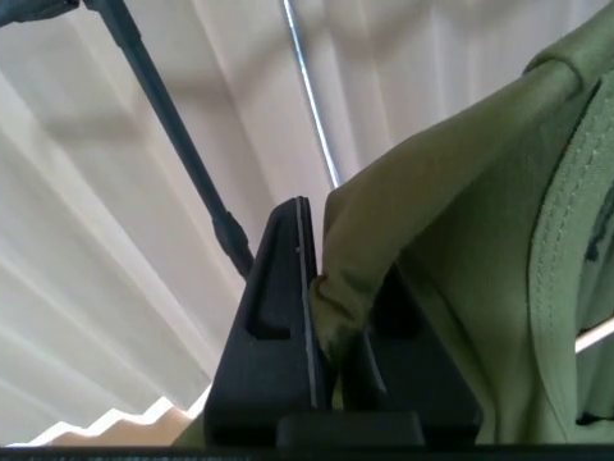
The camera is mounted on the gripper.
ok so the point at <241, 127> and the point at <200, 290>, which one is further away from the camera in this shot The point at <200, 290>.
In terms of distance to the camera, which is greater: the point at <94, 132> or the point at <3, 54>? The point at <94, 132>.
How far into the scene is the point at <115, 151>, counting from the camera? 24.9 inches.
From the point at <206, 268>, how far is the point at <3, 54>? 19.7 inches.
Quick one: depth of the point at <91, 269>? 31.5 inches.
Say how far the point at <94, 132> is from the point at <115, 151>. 1.7 inches.
